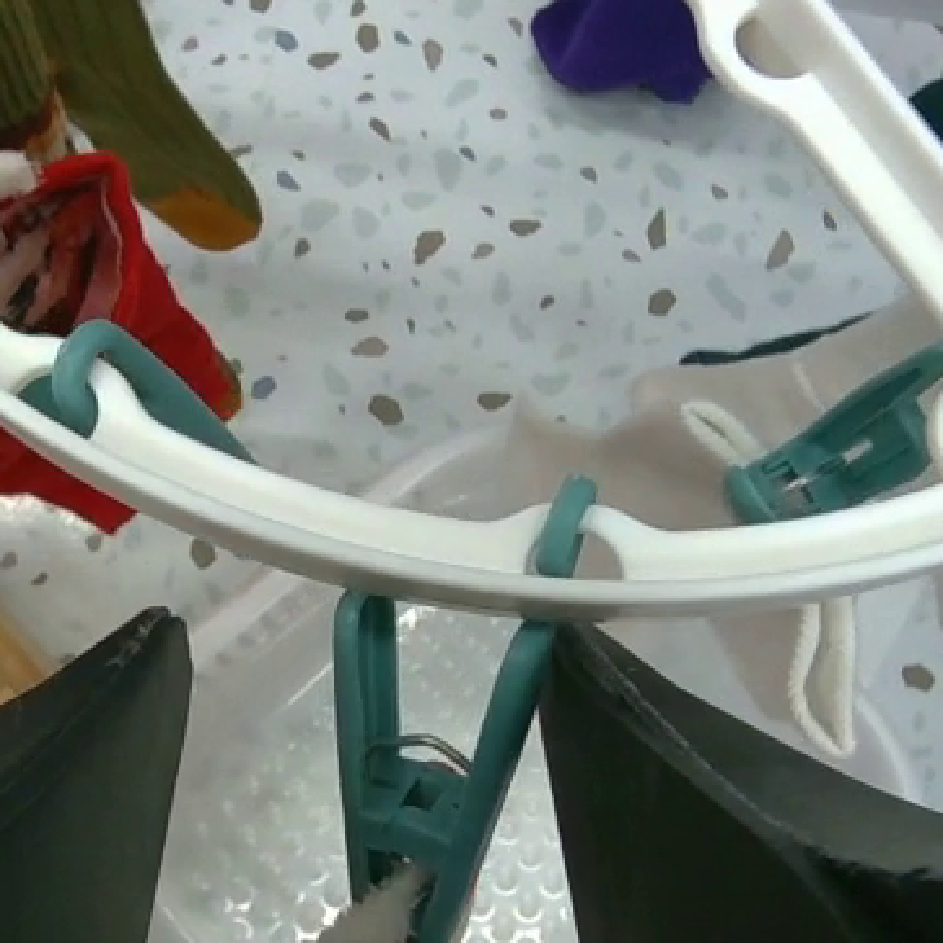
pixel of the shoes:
not in frame
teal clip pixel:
column 423, row 778
